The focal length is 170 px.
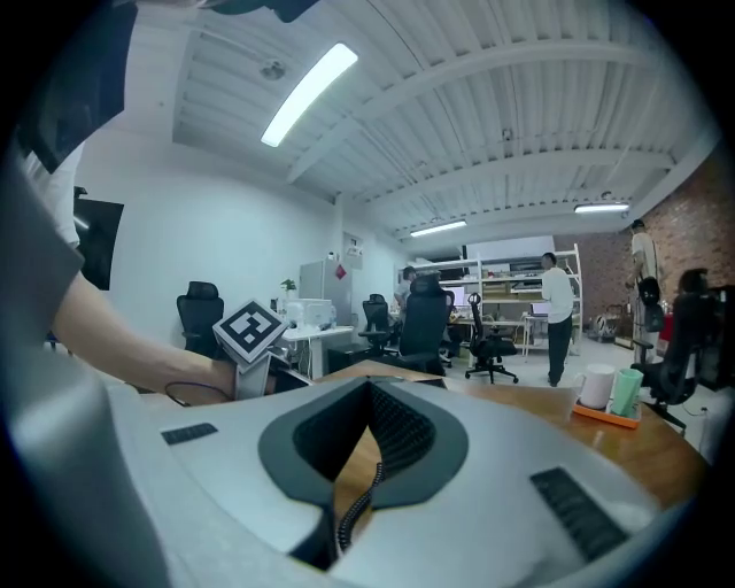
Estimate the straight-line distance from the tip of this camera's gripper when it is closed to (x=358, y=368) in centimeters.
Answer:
61.1

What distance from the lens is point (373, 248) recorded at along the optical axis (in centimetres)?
339.4

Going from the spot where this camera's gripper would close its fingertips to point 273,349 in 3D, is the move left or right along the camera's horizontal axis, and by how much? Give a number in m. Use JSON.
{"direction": "left", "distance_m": 0.101}

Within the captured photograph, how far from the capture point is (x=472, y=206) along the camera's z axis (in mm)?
2932

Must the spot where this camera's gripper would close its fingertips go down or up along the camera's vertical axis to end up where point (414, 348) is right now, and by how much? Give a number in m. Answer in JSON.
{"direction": "down", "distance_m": 0.361}

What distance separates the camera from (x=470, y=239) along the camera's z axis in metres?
3.564

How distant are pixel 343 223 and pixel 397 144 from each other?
145.1cm

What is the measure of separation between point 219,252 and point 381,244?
307.8cm

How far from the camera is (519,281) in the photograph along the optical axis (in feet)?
8.749

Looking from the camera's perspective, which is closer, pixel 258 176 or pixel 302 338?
pixel 302 338

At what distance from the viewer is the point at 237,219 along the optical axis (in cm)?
168.9

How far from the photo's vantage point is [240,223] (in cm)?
172.0

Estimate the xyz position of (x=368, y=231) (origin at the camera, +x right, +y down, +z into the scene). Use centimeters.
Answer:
(0.3, -115.8, 325.5)

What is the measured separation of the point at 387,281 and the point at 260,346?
3.796 metres

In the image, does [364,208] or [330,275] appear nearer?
[330,275]

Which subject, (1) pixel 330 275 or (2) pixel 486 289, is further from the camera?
(2) pixel 486 289

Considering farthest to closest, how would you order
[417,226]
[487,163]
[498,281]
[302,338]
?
[417,226] > [498,281] > [487,163] > [302,338]

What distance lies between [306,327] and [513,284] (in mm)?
3532

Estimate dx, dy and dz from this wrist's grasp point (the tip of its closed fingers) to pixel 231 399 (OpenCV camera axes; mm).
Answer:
(-127, 53, 21)

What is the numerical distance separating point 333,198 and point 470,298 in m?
2.725

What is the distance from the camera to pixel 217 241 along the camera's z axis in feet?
5.032

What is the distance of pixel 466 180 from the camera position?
2025mm

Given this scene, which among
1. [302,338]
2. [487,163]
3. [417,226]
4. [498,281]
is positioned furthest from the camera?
[417,226]

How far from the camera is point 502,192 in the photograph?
91.55 inches

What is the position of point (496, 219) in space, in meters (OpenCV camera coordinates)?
(2.649, -1.467, 2.944)

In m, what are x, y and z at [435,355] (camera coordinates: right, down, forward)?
(0.384, 0.365, 0.913)

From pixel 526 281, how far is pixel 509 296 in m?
0.543
